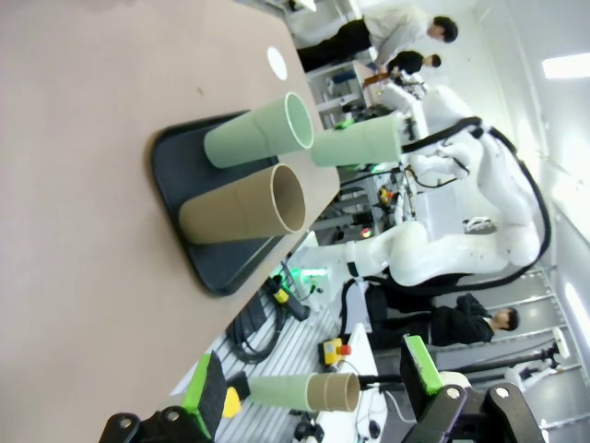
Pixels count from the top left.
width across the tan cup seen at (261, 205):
2.7 inches
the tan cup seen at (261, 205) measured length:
6.4 inches
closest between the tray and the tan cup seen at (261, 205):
the tan cup
